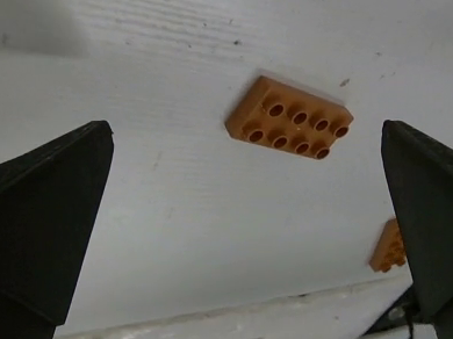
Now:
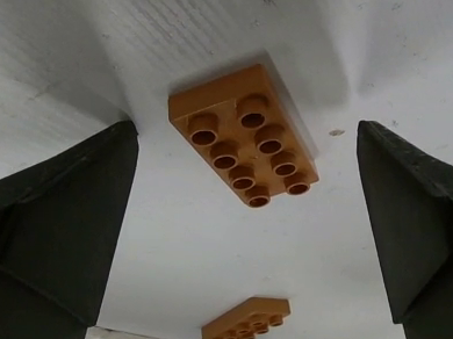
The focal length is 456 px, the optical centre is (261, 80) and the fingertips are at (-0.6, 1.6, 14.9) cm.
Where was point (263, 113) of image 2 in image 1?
[279, 103]
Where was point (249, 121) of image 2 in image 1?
[274, 112]
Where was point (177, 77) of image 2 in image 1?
[221, 111]
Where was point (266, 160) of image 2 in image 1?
[307, 126]
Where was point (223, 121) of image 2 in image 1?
[261, 120]
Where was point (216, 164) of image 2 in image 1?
[276, 146]
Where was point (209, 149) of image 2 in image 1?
[266, 139]
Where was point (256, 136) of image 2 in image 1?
[288, 116]
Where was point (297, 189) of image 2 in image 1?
[342, 132]
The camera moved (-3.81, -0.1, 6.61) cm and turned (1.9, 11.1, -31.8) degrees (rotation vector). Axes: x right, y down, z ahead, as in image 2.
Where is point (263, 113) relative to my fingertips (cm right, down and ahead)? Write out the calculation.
In image 1: (279, 103)
Lens distortion: small
Without the rotation = (279, 103) rotated by (-1.9, -11.1, 31.8) degrees = (175, 100)
Disparity in x = 175 − 263 = -88 px
Pixels from centre = 175 − 261 = -86 px
Depth = (focal length × move right − pixels from centre × move ahead) ÷ disparity = (456 × (-3.81) − (-86) × 6.61) ÷ (-88) = (-1737.36 − (-568.46)) ÷ (-88) = -1168.9 ÷ (-88) = 13.3 cm
Right of the camera = (x − centre x) × depth ÷ focal length = (263 − 261) × 13.3 ÷ 456 = 0.1 cm
Down from the camera = (y − centre y) × depth ÷ focal length = (113 − 80) × 13.3 ÷ 456 = 1.0 cm
From the fingertips = (right, down, depth) − fingertips = (0.1, 1.0, 13.3) − (-0.6, 1.6, 14.9) = (0.7, -0.6, -1.6) cm
Between the fingers? maybe
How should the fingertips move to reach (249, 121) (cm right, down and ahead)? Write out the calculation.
In image 1: (274, 112)
Lens distortion: small
Without the rotation = (274, 112) rotated by (-1.9, -11.1, 31.8) degrees = (166, 105)
Disparity in x = 166 − 249 = -83 px
Pixels from centre = 166 − 261 = -95 px
Depth = (focal length × move right − pixels from centre × move ahead) ÷ disparity = (456 × (-3.81) − (-95) × 6.61) ÷ (-83) = (-1737.36 − (-627.95)) ÷ (-83) = -1109.41 ÷ (-83) = 13.4 cm
Right of the camera = (x − centre x) × depth ÷ focal length = (249 − 261) × 13.4 ÷ 456 = -0.4 cm
Down from the camera = (y − centre y) × depth ÷ focal length = (121 − 80) × 13.4 ÷ 456 = 1.2 cm
From the fingertips = (right, down, depth) − fingertips = (-0.4, 1.2, 13.4) − (-0.6, 1.6, 14.9) = (0.2, -0.4, -1.5) cm
Between the fingers? maybe
